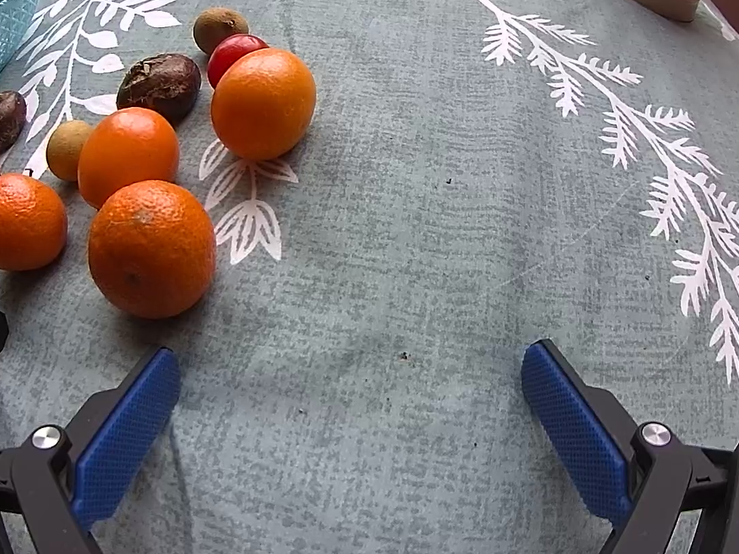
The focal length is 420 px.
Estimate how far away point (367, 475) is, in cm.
9.2
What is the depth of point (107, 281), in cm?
10.2
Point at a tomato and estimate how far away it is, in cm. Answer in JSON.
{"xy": [235, 46], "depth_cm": 16.5}
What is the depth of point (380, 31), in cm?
20.4
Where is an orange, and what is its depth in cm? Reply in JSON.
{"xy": [265, 99], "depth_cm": 13.4}
